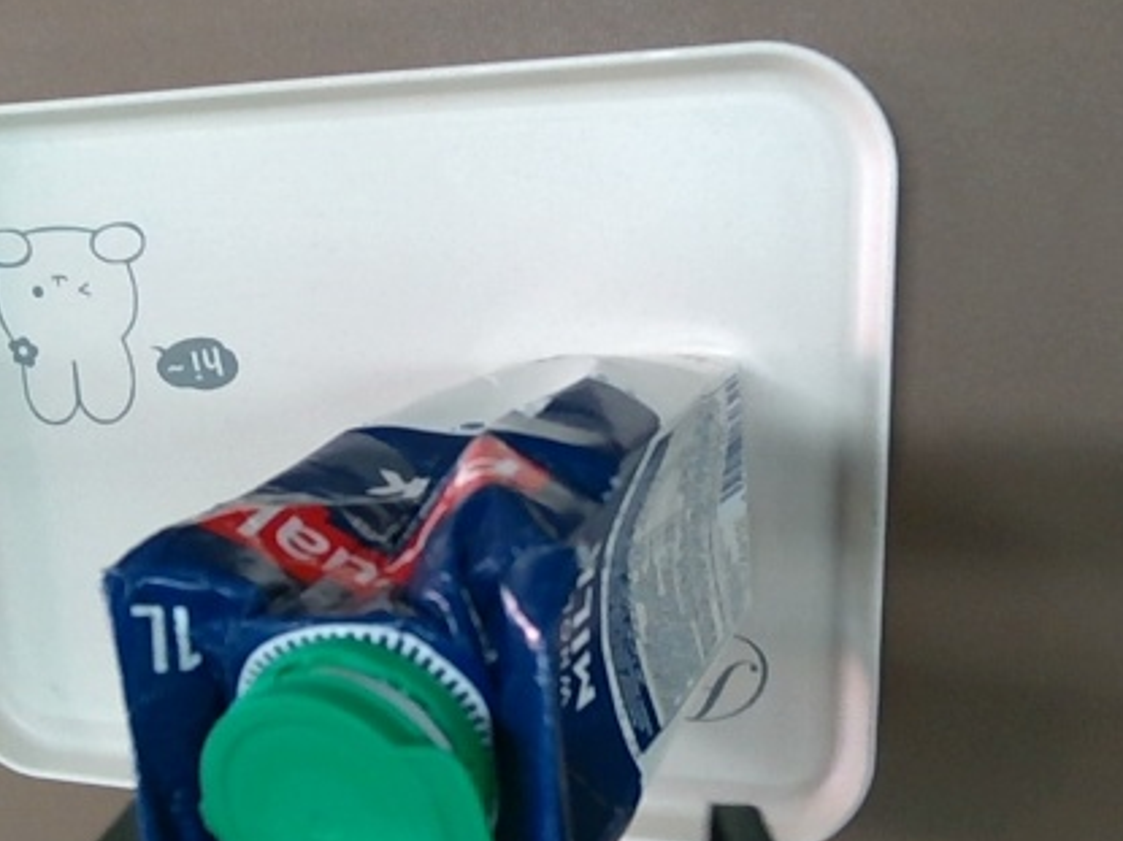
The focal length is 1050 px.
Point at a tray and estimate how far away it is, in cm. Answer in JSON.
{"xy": [266, 263], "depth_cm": 30.9}
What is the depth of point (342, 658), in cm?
10.3
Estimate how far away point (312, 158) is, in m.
0.299
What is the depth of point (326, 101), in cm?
29.6
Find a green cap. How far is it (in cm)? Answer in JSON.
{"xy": [345, 772], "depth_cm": 10.2}
